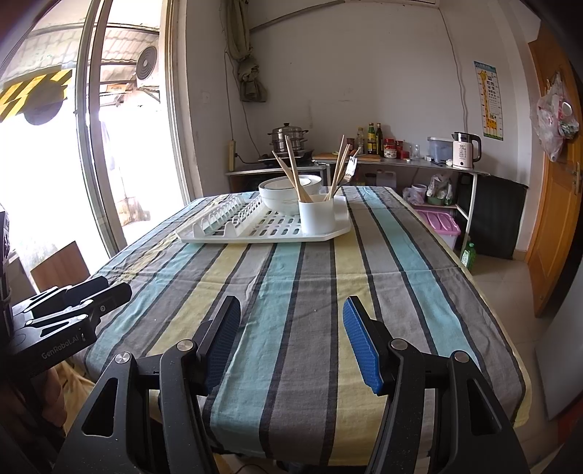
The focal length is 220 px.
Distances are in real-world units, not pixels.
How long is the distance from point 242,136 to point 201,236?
58.72 inches

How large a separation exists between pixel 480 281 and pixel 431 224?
57.8cm

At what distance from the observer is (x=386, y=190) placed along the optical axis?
702mm

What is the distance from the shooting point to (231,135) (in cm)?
152.2

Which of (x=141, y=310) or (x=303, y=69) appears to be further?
(x=303, y=69)

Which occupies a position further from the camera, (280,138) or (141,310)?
(280,138)

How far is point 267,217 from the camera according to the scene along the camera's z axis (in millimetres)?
545

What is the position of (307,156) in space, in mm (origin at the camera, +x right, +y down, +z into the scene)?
(127, -634, 1536)

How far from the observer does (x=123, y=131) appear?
2111 mm

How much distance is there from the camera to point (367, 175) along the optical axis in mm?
1597

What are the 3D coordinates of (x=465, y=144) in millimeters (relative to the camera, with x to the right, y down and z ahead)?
(1068, -605, 945)

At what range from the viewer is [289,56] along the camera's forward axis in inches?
55.51

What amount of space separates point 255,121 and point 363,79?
100.1 centimetres

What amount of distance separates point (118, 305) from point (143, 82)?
268.9 cm

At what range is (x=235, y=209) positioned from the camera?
613 millimetres

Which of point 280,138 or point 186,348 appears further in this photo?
point 280,138

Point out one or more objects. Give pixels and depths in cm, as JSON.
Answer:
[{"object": "white utensil cup", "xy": [316, 218], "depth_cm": 39.9}, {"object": "fork", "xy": [351, 166], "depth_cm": 39.1}, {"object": "white dish rack tray", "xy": [226, 235], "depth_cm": 44.6}]

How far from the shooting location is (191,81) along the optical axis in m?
1.065
